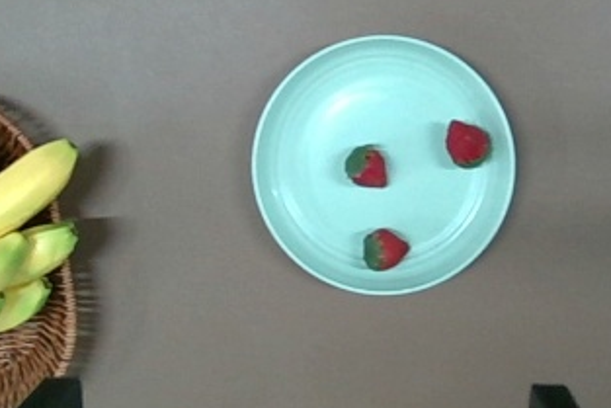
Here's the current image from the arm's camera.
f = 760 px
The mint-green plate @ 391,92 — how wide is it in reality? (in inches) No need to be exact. The mint-green plate @ 391,92: about 8 in.
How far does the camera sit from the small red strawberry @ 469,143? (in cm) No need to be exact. It's roughly 56 cm from the lens.
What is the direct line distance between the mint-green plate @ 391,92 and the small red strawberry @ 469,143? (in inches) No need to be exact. Somewhere around 3 in.
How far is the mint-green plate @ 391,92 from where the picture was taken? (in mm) 587 mm, roughly.
